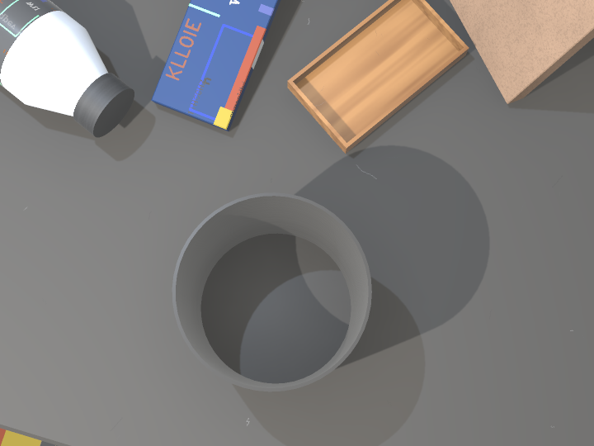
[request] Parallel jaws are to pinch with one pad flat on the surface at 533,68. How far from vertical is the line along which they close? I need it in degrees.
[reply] 71°
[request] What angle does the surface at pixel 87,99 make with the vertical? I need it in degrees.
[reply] 73°
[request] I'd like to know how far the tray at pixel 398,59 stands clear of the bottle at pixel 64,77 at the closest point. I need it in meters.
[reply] 0.08 m
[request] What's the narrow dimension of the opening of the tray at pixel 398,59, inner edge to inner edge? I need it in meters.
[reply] 0.04 m
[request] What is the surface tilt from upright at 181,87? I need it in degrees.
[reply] 80°
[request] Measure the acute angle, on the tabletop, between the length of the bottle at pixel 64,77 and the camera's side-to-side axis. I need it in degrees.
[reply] 39°
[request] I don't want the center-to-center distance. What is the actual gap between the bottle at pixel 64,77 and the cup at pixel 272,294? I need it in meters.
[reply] 0.08 m
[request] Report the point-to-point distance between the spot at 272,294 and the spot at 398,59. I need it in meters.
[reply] 0.14 m
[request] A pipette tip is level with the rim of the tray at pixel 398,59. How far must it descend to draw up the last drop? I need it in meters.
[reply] 0.01 m
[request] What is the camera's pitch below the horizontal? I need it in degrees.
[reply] 79°
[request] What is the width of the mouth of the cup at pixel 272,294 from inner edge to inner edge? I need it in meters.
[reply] 0.08 m
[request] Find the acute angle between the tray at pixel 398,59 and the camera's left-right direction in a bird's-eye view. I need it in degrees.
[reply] 40°
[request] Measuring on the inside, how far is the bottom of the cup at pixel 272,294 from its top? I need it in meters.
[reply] 0.07 m
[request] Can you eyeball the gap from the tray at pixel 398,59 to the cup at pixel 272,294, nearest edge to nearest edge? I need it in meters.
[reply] 0.05 m
